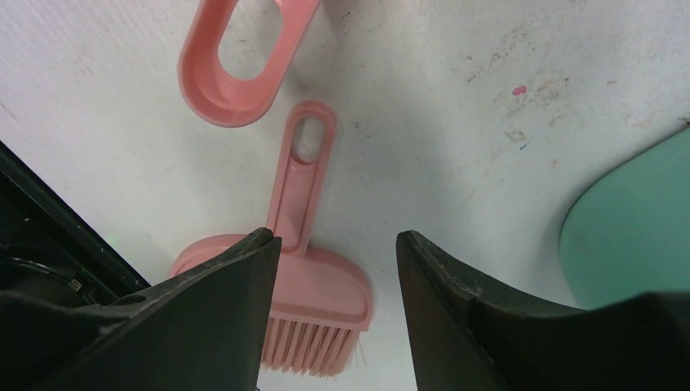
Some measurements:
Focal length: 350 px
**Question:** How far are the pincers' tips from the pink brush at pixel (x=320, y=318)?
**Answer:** 3.2 inches

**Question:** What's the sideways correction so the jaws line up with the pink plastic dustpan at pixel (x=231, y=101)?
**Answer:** Left by 1.1 inches

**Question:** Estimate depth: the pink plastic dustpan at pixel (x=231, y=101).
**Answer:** 3.9 inches

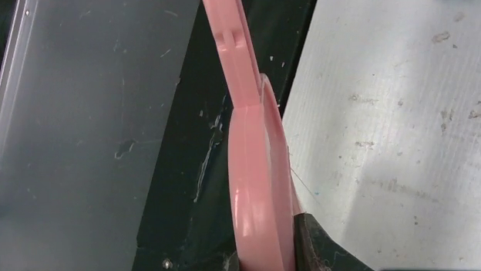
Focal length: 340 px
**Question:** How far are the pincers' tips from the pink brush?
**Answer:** 2.6 inches

